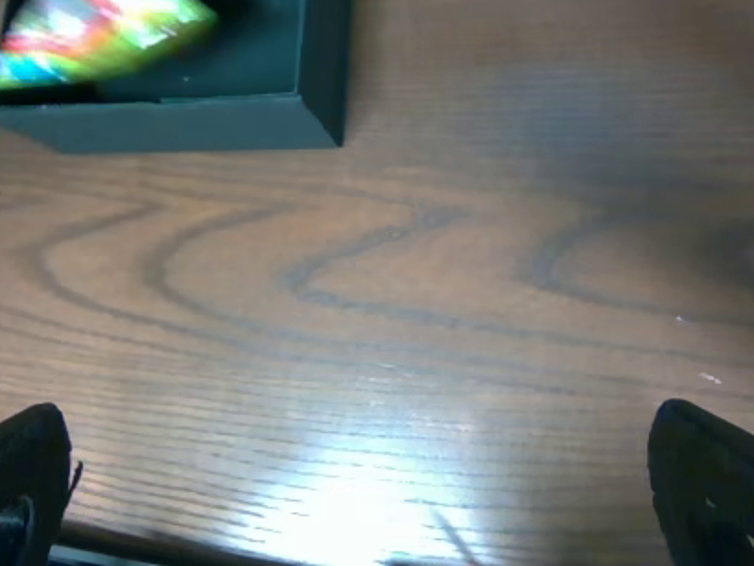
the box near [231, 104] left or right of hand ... left
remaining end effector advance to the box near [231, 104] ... 24.0 centimetres
